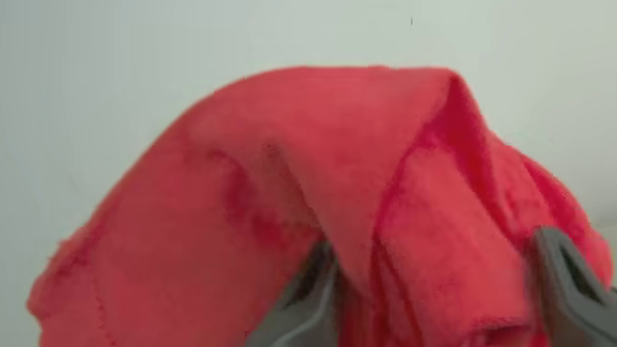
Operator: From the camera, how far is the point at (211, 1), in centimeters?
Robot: Approximately 56.9cm.
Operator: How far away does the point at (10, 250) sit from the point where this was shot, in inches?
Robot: Approximately 23.9in.
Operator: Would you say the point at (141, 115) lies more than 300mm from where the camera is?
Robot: yep
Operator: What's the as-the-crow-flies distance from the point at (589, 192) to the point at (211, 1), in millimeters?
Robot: approx 876mm
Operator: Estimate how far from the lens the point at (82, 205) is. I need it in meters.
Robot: Roughly 0.613m from the viewpoint.
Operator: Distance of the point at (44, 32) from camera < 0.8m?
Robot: yep
